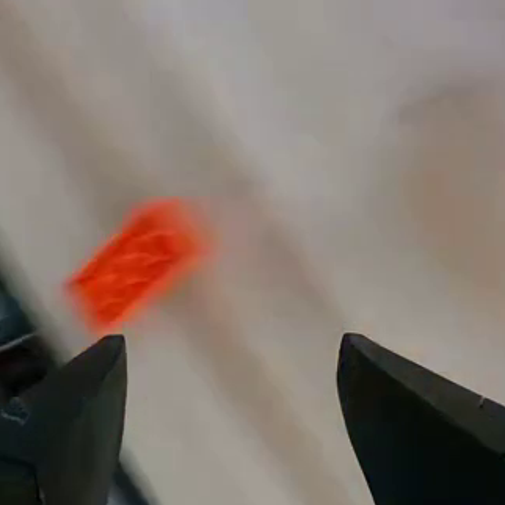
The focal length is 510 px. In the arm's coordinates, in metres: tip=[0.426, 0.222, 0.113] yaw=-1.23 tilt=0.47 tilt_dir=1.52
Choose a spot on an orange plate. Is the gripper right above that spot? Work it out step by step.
Orange plate: at (151, 253)
Where the gripper would land: (339, 271)
Offset right in the image ≈ -0.076 m
Offset up in the image ≈ 0.006 m
Image right, in the arm's axes = (cos(yaw), sin(yaw)) = (cos(-1.23), sin(-1.23)) = (0.334, -0.942)
Image up, in the arm's axes = (-sin(yaw), cos(yaw)) = (0.942, 0.334)
Move = offset right × image right + offset up × image up = -0.076 × (0.334, -0.942) + 0.006 × (0.942, 0.334) = (-0.020, 0.074) m
Goal = tip + move = (0.426, 0.222) + (-0.020, 0.074) = (0.406, 0.296) m
Distance to move = √((-0.020)² + 0.074²) = 0.077 m
Lined up (within 0.02 m)? 0.077 ≥ 0.02, so no
